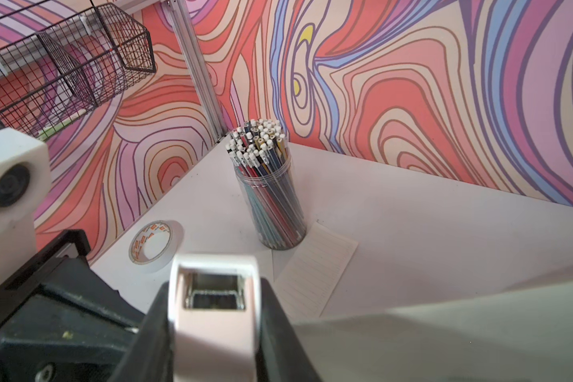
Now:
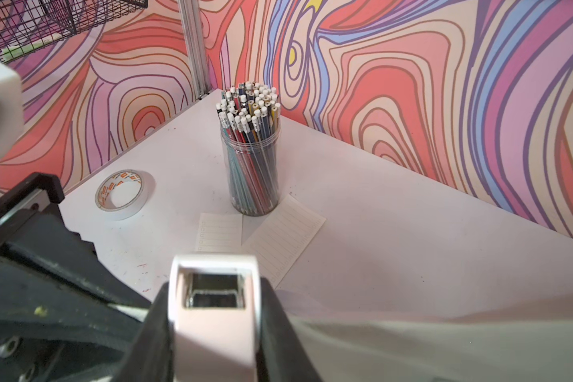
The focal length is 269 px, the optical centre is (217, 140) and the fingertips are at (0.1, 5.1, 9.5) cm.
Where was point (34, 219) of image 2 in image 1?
[64, 263]
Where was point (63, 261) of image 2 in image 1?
[86, 295]
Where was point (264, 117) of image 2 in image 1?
[271, 149]
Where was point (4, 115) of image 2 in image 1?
[37, 174]
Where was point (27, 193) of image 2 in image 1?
[59, 247]
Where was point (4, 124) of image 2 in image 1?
[37, 181]
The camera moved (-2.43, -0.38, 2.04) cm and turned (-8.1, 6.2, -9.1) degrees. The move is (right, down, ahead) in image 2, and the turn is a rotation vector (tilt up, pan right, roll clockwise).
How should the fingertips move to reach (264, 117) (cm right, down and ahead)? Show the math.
Same point in image 1: (271, 149)
Lens distortion: small
Without the rotation = (271, 149) rotated by (8.1, -6.2, 9.1) degrees = (242, 117)
Parallax in x = 242 - 264 = -22 px
Pixels from centre = 242 - 217 = 25 px
Depth = (focal length * move right - pixels from centre * move ahead) / parallax = (269 * (-2.43) - 25 * 2.04) / (-22) = (-653.67 - 51) / (-22) = -704.67 / (-22) = 32.0 cm
Right of the camera = (x - centre x) * depth / focal length = (264 - 217) * 32.0 / 269 = 5.6 cm
Down from the camera = (y - centre y) * depth / focal length = (117 - 140) * 32.0 / 269 = -2.7 cm
Offset = (right, down, depth) - fingertips = (5.6, -2.7, 32.0) - (0.1, 5.1, 9.5) = (5.5, -7.8, 22.5) cm
Between the fingers? no
